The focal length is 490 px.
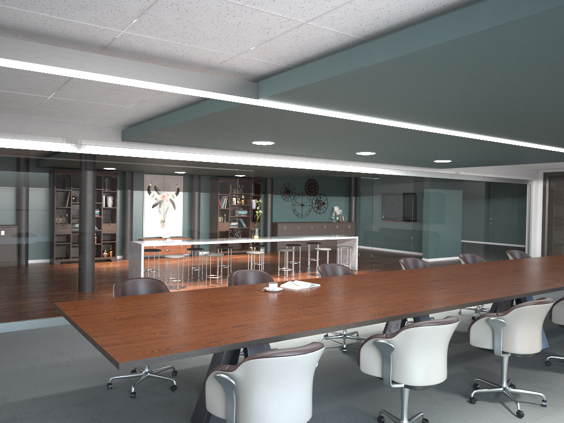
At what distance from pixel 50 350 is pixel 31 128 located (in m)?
2.24

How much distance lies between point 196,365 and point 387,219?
4949 mm

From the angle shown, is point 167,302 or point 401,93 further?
point 167,302

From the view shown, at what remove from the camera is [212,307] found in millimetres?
3047

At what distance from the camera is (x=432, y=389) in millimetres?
3628

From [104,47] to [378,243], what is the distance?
20.3 feet

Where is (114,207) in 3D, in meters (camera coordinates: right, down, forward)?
(-1.92, -0.05, 5.60)

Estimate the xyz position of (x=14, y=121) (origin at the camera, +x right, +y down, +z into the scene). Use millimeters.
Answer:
(-2699, -902, 4920)

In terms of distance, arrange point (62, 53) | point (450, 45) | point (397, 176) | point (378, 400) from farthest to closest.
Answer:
point (397, 176), point (378, 400), point (62, 53), point (450, 45)

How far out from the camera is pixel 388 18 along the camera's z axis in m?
2.16

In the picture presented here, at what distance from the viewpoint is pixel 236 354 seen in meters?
3.25

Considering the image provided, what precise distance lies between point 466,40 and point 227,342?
5.50 feet

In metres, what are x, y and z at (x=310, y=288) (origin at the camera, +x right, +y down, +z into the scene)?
(0.22, 0.60, 3.80)

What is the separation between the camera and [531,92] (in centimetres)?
283

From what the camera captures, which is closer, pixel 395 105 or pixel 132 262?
pixel 395 105

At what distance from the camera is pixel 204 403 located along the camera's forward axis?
116 inches

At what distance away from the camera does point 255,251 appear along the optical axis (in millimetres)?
8474

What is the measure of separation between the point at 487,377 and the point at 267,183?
33.1ft

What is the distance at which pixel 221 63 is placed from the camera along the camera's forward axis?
2.92 m

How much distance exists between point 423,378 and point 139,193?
4142 mm

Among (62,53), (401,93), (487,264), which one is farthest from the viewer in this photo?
(487,264)

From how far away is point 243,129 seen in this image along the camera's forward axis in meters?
4.47

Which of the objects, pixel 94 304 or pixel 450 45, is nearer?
pixel 450 45
